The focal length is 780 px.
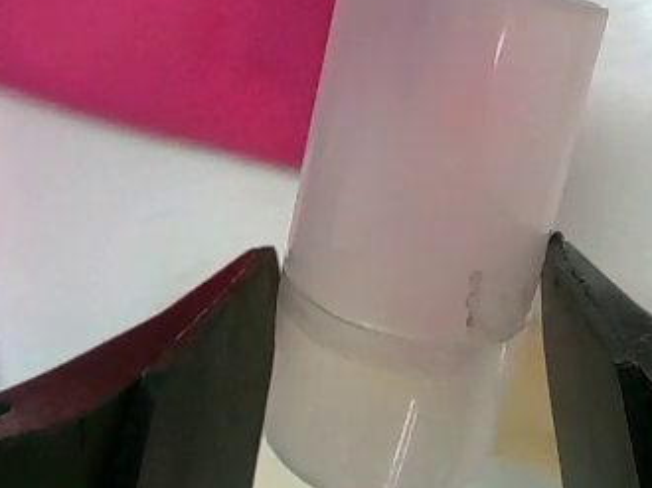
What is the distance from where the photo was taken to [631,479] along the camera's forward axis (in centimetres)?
8.2

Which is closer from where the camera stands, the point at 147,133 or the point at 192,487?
the point at 192,487

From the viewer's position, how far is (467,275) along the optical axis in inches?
5.20

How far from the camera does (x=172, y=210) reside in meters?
0.332

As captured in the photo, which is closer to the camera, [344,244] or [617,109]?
[344,244]

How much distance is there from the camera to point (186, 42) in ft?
0.956

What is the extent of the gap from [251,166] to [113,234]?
0.078 m

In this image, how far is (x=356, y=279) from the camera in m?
0.135

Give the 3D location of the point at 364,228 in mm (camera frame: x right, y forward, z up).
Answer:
(7, 133, 3)

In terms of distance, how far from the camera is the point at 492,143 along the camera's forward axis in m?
0.124

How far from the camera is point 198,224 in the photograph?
0.326 meters

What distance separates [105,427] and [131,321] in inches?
10.95

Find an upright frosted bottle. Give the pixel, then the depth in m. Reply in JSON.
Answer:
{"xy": [435, 220], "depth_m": 0.128}

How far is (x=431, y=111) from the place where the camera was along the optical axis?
0.122 m

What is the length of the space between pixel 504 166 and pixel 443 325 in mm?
29

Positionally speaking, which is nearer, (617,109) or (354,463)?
(354,463)

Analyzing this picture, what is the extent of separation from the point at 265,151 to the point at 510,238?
164 millimetres

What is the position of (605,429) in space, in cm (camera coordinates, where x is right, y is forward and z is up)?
(3.4, 9.4, -2.3)
